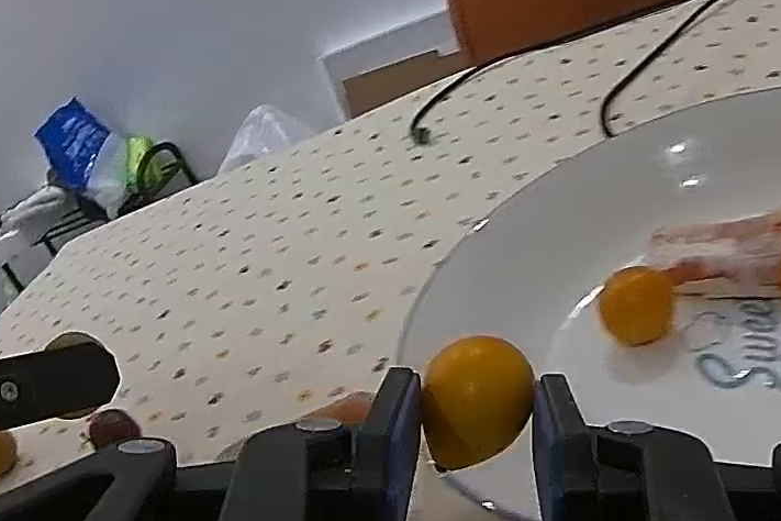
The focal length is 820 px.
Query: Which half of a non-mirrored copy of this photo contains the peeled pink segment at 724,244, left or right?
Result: Right
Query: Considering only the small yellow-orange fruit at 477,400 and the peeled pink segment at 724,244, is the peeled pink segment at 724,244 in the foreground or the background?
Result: The background
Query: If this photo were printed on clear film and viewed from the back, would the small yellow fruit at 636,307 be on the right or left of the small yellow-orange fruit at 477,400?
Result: Left
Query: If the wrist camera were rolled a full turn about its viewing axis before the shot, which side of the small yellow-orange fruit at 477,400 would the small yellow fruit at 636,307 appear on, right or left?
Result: Right
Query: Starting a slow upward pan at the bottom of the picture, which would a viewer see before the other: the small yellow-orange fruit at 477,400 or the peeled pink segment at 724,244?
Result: The small yellow-orange fruit
